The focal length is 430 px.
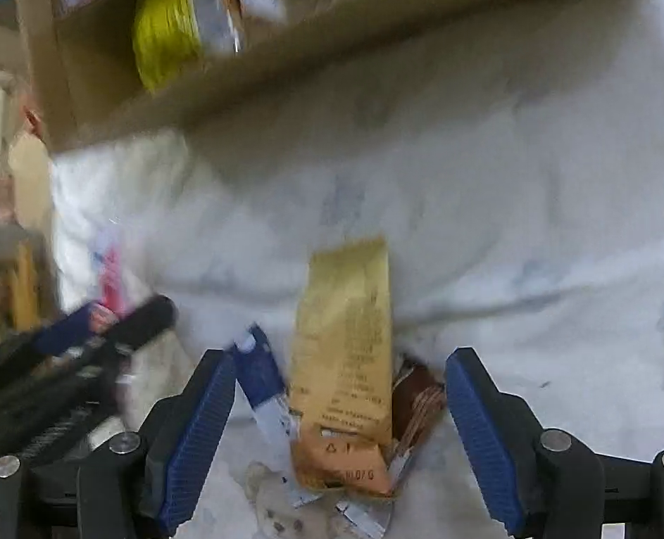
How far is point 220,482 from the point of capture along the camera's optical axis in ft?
0.78

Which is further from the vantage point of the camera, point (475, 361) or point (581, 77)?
point (581, 77)

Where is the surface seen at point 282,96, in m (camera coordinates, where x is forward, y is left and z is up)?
(0.214, 0.026, 0.090)

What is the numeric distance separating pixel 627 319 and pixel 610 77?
92 millimetres

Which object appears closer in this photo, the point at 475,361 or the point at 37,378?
the point at 475,361

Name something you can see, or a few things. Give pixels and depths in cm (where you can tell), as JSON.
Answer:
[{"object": "box", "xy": [358, 19]}, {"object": "small blue packet", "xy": [266, 385], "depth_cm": 21.4}]

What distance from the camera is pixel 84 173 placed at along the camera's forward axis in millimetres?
334

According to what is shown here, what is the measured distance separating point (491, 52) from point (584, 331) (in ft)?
0.39

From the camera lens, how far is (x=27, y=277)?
125.2cm

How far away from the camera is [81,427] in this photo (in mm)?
123

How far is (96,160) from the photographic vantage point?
32.1cm

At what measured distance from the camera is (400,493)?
0.18 m

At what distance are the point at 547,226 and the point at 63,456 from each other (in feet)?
0.63

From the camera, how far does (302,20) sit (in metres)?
0.11

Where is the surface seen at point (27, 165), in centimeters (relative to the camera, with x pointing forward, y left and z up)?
(172.0, 151.2, 49.1)

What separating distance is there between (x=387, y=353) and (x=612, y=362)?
0.09 m

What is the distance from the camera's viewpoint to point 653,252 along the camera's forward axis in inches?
4.90
